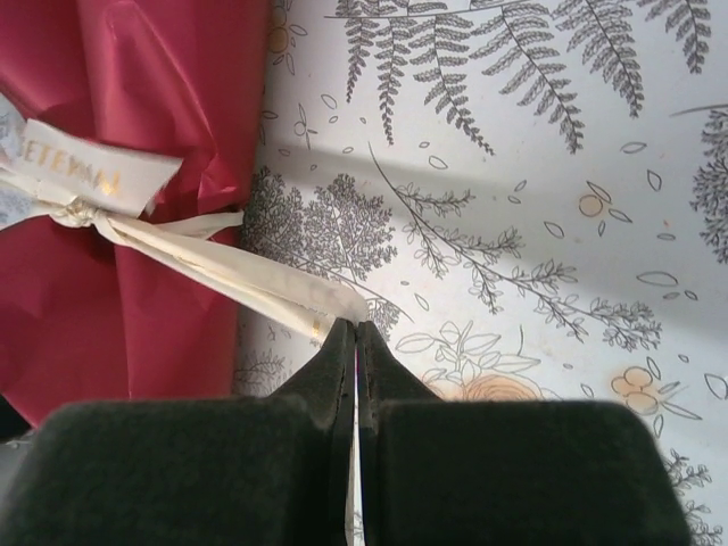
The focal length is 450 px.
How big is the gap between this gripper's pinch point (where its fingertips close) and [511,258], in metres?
0.065

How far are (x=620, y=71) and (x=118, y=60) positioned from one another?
0.574 ft

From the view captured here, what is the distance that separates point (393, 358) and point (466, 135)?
0.333 feet

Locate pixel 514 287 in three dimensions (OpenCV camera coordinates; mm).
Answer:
(57, 6, 172)

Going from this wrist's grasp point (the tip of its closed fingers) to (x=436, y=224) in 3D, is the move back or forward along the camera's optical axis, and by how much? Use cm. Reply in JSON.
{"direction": "forward", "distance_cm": 3.5}

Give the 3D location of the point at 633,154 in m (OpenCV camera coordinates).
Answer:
(0.085, -0.037, 0.142)

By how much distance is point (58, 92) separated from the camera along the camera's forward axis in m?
0.187

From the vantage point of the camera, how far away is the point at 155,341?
216 mm

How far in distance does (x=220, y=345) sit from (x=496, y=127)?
17.4 cm

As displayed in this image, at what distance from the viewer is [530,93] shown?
0.154m

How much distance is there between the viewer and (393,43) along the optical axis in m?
0.177

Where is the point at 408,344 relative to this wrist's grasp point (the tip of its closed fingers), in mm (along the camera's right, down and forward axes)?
(21, 14, 55)

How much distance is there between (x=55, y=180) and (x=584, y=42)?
213 millimetres

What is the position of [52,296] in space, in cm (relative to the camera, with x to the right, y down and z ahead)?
(-17.2, 1.4, 24.3)

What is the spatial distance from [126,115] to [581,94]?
0.549 ft

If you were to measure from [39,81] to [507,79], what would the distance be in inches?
7.43

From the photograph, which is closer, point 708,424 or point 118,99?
point 708,424

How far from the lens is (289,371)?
25.3 cm

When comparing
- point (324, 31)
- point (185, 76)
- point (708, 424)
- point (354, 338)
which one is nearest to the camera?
point (354, 338)

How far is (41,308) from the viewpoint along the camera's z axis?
239 millimetres

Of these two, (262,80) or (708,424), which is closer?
(708,424)

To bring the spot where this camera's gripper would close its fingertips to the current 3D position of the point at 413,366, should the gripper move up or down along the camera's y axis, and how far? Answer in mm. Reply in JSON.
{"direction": "down", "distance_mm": 25}

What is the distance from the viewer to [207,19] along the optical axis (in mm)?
164

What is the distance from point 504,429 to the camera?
1.32 inches

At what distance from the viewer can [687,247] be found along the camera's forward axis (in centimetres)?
13.9

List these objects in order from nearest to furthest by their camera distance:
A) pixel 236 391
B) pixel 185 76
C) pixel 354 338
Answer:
pixel 354 338 < pixel 185 76 < pixel 236 391

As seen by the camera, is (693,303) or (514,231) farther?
(514,231)
